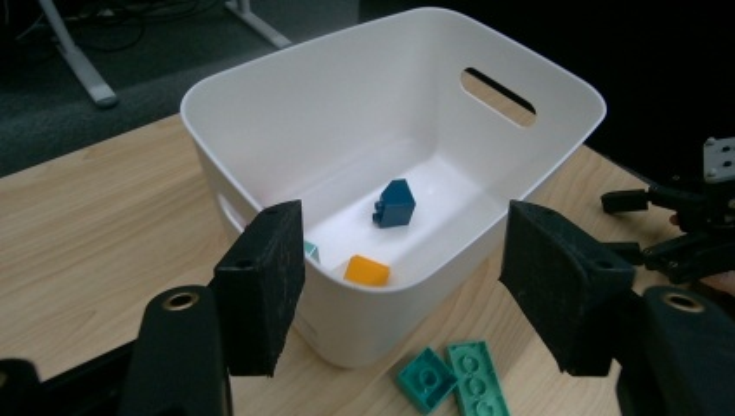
**Question:** Ranking point (85, 39) and point (541, 153) by distance from the camera, which comes out farther?
**Answer:** Point (85, 39), by depth.

**Question:** Can you tell if point (103, 68) is closer to the camera than point (704, 234)? (Y/N)
**Answer:** N

**Question:** Tell me if point (312, 357) is nearer to the camera than 50 cm. (Y/N)
**Answer:** Y

